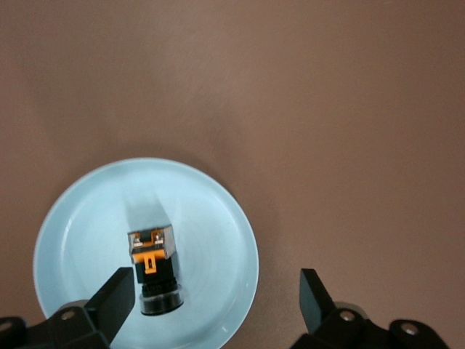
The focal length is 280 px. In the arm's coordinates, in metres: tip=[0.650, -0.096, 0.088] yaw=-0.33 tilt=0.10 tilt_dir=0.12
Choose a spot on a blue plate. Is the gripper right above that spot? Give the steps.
Blue plate: pixel (81, 246)
Spot straight below the gripper: (214, 244)
Offset right in the picture ≈ -0.115 m
Offset up in the picture ≈ 0.002 m
Picture right, in the arm's axes = (cos(yaw), sin(yaw)) = (cos(-0.33), sin(-0.33)) = (0.946, -0.324)
Picture up, in the arm's axes = (-sin(yaw), cos(yaw)) = (0.324, 0.946)
Move = offset right * picture right + offset up * picture up = -0.115 * (0.946, -0.324) + 0.002 * (0.324, 0.946) = (-0.108, 0.039) m
Target = tip + move = (0.650, -0.096) + (-0.108, 0.039) = (0.542, -0.057) m
Length of the move = sqrt((-0.108)^2 + 0.039^2) = 0.115 m
Lined up (within 0.02 m)? 0.115 >= 0.02, so no
